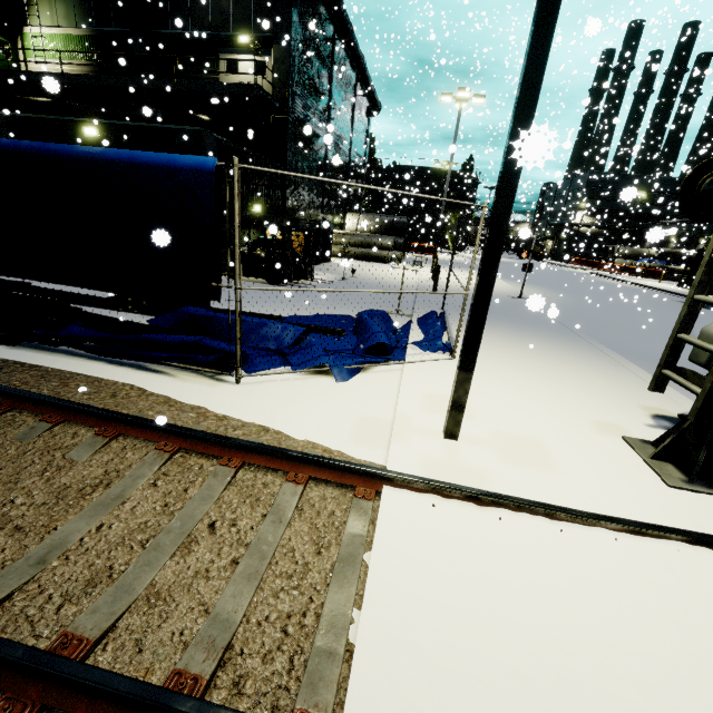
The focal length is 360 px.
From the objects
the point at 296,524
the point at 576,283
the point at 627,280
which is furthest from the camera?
the point at 627,280

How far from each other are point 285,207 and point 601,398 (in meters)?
18.8

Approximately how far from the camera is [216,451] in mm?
3805

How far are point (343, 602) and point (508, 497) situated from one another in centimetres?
183

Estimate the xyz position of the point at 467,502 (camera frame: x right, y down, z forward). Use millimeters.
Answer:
(1082, 1429, 3479)

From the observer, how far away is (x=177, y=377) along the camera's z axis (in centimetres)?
570

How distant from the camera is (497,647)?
226 centimetres

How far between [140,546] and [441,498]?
2.62 m

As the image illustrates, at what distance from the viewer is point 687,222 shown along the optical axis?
160ft

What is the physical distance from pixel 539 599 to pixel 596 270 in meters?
61.2

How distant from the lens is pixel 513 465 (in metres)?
4.14

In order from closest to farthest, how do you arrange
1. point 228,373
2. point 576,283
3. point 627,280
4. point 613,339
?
point 228,373 < point 613,339 < point 576,283 < point 627,280

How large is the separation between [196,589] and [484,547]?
2.25 metres

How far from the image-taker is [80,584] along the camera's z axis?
96.7 inches

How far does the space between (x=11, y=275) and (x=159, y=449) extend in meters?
4.53

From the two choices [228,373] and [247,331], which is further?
[247,331]

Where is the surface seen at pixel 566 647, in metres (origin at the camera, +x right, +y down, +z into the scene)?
(1.37, 1.89, 2.32)

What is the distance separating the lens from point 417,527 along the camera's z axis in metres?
3.13

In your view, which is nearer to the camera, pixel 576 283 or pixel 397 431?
pixel 397 431

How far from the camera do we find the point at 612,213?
6112 cm

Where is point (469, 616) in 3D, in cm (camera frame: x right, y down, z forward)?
(78, 178, 245)

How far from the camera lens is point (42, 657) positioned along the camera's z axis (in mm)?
1848

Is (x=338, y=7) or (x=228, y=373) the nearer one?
(x=228, y=373)
